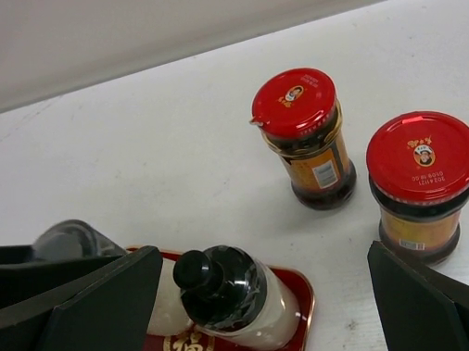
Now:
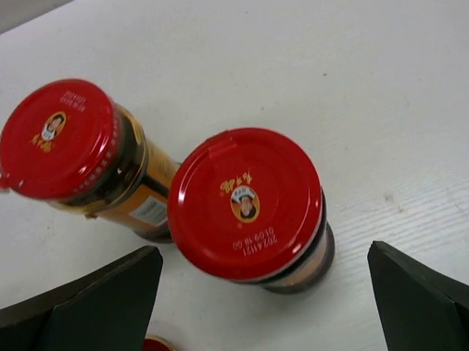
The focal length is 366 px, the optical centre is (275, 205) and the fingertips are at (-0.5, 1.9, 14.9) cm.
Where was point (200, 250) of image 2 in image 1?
[387, 178]
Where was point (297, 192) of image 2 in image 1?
[463, 154]
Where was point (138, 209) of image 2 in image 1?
[318, 167]
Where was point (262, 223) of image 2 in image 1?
[434, 168]
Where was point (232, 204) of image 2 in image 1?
[414, 154]
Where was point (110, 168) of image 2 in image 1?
[316, 132]
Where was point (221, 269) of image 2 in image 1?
[399, 192]
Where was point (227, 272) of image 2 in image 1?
[403, 194]
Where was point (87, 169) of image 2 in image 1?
[305, 125]
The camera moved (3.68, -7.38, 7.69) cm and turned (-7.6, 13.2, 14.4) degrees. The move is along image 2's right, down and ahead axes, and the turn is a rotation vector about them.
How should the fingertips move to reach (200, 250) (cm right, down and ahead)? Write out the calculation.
Same point in image 1: (387, 178)
Lens distortion: small
Without the rotation = (387, 178) rotated by (7.6, -13.2, -14.4) degrees = (286, 114)
Disparity in y = 114 - 250 = -136 px
Pixels from centre = 114 - 205 = -91 px
Depth = (focal length * move down - pixels from centre * move ahead) / disparity = (366 * (-7.38) - (-91) * 7.69) / (-136) = (-2701.08 - (-699.79)) / (-136) = -2001.29 / (-136) = 14.7 cm
Right of the camera = (x - centre x) * depth / focal length = (200 - 275) * 14.7 / 366 = -3.0 cm
Down from the camera = (y - centre y) * depth / focal length = (250 - 205) * 14.7 / 366 = 1.8 cm
Offset = (right, down, depth) - fingertips = (-3.0, 1.8, 14.7) - (-0.5, 1.9, 14.9) = (-2.5, -0.1, -0.2) cm
Would closing now pinch that exact spot? maybe
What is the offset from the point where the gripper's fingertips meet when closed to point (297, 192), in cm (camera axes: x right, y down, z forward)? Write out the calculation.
Same point in image 1: (463, 154)
Lens distortion: small
Without the rotation = (463, 154) rotated by (7.6, -13.2, -14.4) degrees = (348, 76)
Disparity in y = 76 - 192 = -116 px
Pixels from centre = 76 - 205 = -129 px
Depth = (focal length * move down - pixels from centre * move ahead) / disparity = (366 * (-7.38) - (-129) * 7.69) / (-116) = (-2701.08 - (-992.01)) / (-116) = -1709.07 / (-116) = 14.7 cm
Right of the camera = (x - centre x) * depth / focal length = (297 - 275) * 14.7 / 366 = 0.9 cm
Down from the camera = (y - centre y) * depth / focal length = (192 - 205) * 14.7 / 366 = -0.5 cm
Offset = (right, down, depth) - fingertips = (0.9, -0.5, 14.7) - (-0.5, 1.9, 14.9) = (1.4, -2.4, -0.2) cm
Would closing now pinch that exact spot? no
